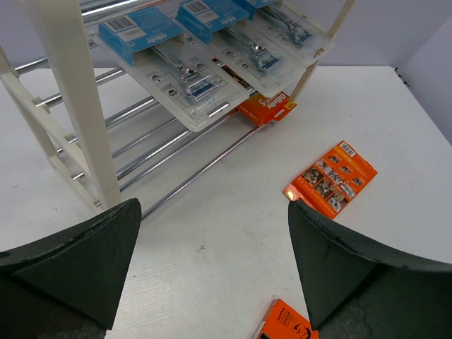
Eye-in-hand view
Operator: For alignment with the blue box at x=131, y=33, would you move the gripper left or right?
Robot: left
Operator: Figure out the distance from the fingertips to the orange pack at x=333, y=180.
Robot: Looks like 0.440 m.
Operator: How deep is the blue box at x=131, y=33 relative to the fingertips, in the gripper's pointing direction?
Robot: Approximately 0.254 m.
